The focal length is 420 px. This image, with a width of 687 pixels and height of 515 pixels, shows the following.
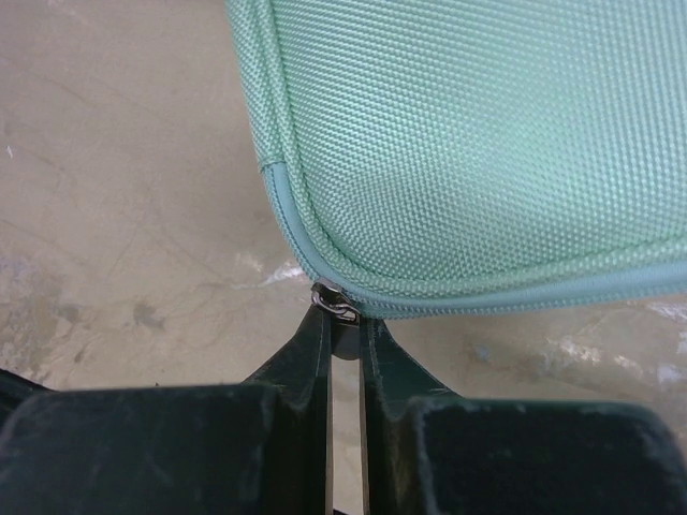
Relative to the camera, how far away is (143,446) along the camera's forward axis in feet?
0.10

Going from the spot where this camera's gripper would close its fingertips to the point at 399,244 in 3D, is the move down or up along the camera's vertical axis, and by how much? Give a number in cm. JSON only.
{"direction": "up", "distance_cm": 2.3}

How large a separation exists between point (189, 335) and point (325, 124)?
0.549 ft

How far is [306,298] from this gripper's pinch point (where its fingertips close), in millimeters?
69

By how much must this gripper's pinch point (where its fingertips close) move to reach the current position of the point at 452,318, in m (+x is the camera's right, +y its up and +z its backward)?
(0.048, -0.007, -0.047)

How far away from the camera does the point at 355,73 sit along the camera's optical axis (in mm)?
112

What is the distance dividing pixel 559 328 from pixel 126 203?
23.3cm

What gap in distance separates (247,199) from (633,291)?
17.2 cm

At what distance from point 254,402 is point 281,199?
88 millimetres

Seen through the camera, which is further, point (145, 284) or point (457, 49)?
point (145, 284)

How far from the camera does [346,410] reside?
0.22 metres

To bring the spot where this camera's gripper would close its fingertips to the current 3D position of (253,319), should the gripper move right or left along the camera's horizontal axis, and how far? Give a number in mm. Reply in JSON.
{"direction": "left", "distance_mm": 51}

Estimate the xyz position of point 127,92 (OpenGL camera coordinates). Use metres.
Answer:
(-0.122, 0.093, -0.227)

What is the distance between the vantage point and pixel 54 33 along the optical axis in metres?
0.23

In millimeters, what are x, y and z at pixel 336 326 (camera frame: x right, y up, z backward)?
(-5, -19, -127)

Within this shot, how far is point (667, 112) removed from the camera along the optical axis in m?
0.10

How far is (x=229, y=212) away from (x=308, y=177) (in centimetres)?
11.6

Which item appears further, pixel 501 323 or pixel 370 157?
pixel 501 323

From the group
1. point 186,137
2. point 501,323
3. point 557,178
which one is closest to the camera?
point 557,178

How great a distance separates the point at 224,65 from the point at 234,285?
11.2 centimetres

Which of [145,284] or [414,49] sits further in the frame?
[145,284]

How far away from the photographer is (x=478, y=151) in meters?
0.11

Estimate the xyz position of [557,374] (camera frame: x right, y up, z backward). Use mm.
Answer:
(92, -49, -187)

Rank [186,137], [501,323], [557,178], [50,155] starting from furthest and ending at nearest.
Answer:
[50,155], [186,137], [501,323], [557,178]

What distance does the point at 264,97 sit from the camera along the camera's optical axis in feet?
0.38

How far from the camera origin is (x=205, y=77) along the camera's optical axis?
0.21 meters

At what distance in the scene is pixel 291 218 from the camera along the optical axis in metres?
0.12
